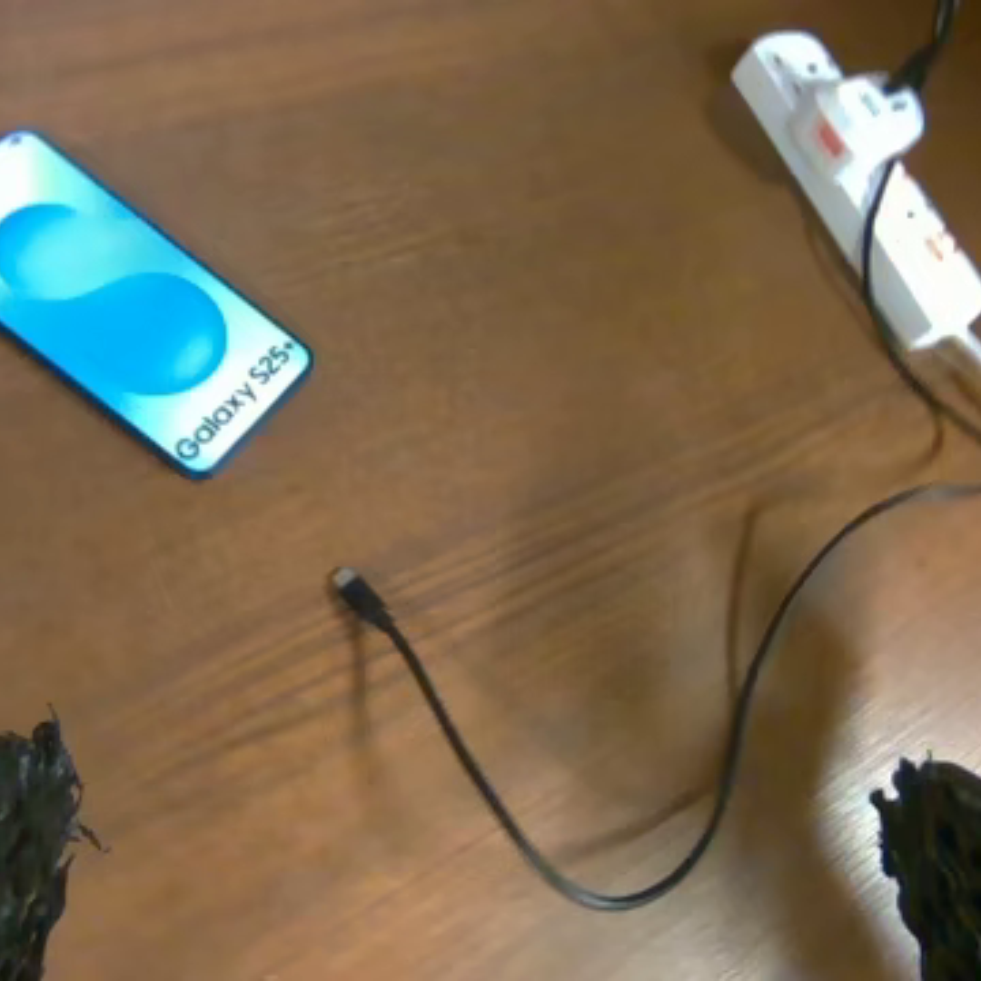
how far left-right is the phone at <110, 303> relative to the hand
Use centimetres. Count right as positive.
-15.6
What advance is still needed to bring the fingertips level with the phone at <110, 303>? Use centimetres.
28.2
